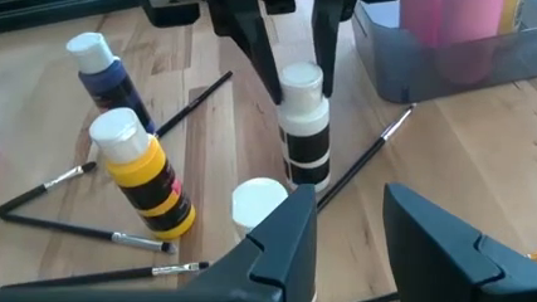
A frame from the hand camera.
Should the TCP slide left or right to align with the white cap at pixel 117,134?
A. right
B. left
B.
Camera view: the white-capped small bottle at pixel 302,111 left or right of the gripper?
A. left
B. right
A.
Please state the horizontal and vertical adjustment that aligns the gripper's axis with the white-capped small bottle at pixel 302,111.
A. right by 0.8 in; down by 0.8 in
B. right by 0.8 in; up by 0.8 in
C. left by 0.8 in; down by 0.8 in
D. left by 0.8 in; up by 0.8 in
C.
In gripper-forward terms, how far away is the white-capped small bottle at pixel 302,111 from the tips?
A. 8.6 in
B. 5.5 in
B.
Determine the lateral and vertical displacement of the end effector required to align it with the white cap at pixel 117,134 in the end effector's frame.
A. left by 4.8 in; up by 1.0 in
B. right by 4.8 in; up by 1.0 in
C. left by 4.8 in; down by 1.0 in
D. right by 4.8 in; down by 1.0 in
C.
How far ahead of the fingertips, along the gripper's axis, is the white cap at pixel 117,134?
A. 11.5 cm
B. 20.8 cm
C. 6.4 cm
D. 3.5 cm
A.
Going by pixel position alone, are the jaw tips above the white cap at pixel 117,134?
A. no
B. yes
A.
